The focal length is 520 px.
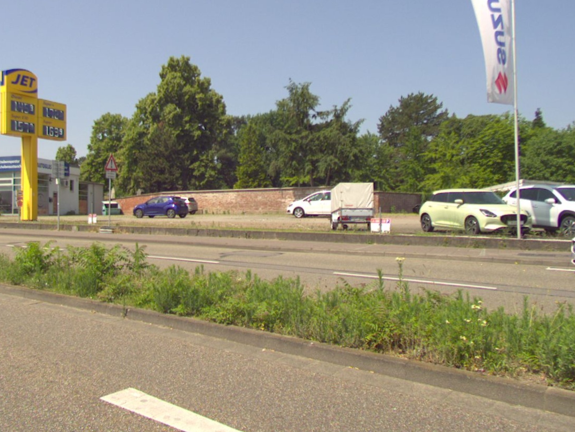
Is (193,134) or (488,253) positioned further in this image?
(193,134)

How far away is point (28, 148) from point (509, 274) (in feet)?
78.7

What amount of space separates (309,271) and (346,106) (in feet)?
108

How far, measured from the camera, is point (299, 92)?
42599mm

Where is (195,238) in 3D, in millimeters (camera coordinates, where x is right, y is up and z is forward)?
(-3663, -864, 20458)

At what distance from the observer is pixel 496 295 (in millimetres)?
8686

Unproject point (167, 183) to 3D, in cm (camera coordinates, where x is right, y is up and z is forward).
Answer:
(-1230, 324, 5223)

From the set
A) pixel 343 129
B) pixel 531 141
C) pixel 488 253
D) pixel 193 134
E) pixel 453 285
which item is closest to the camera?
pixel 453 285

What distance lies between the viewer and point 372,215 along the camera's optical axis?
1879 centimetres

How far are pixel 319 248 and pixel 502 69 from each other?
278 inches

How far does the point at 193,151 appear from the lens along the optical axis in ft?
198

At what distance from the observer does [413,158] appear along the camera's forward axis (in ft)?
247

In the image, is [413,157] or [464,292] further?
[413,157]

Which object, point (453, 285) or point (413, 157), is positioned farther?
point (413, 157)

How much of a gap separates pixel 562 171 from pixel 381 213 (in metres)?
56.5

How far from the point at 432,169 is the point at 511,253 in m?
61.3

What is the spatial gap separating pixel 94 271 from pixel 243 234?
11892mm

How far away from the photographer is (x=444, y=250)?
15.4 meters

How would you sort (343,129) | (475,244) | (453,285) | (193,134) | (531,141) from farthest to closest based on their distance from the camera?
(531,141), (193,134), (343,129), (475,244), (453,285)

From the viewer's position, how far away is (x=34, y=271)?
879cm

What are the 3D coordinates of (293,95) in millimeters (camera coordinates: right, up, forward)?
(375, 9695, 43779)

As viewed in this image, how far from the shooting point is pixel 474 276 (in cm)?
1099

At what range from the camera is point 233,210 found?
4623 centimetres
